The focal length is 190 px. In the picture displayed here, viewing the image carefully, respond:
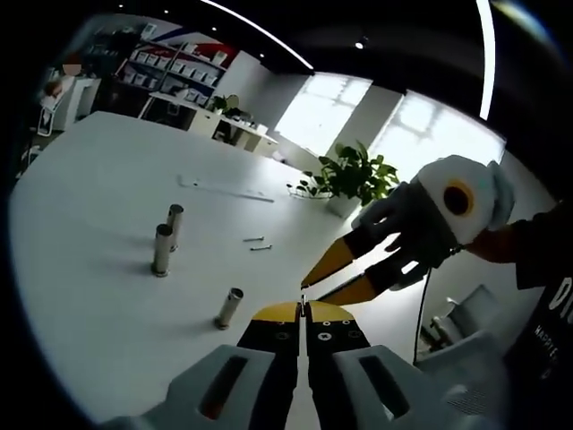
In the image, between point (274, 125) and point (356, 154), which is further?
point (274, 125)

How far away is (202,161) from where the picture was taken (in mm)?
553

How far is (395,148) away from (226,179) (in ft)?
8.423

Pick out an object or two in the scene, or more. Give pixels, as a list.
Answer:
- thin cotter pin (303, 302)

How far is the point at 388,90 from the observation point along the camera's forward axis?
2324 millimetres

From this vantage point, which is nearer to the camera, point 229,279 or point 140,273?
point 140,273

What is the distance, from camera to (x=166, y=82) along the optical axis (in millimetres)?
2797

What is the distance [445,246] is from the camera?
0.129 meters

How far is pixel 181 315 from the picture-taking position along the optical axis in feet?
0.507

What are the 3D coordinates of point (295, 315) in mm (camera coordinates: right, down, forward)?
(-1, 51, 90)

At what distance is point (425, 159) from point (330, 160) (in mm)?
2061

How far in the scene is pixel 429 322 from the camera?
1726mm

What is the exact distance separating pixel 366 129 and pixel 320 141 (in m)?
0.950

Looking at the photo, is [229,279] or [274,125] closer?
[229,279]

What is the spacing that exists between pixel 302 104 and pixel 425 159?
2.867m

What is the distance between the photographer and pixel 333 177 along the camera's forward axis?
31.86 inches

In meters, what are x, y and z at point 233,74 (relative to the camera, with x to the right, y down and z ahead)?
(-1.727, -3.785, 3.748)

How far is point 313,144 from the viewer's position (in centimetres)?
335.0
